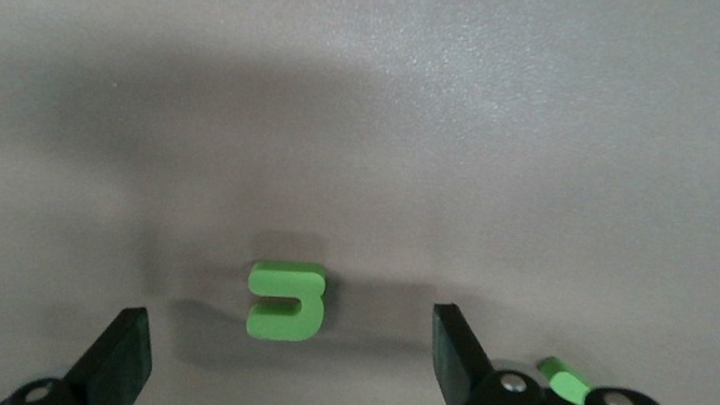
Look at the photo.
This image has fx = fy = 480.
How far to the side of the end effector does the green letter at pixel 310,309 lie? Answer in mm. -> Right 7 millimeters.
